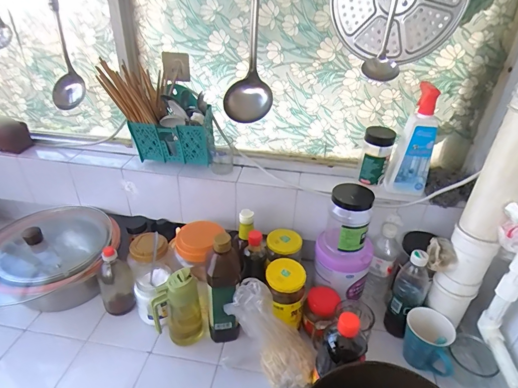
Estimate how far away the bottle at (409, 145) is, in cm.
74.3
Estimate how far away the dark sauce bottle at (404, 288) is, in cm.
73.9
